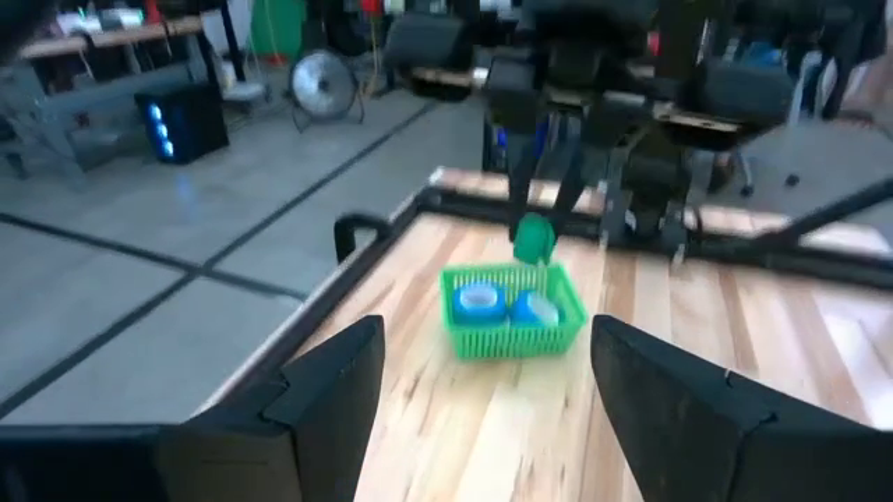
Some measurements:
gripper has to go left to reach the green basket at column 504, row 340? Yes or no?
no

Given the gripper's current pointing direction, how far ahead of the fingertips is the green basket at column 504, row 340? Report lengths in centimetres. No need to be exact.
33 centimetres

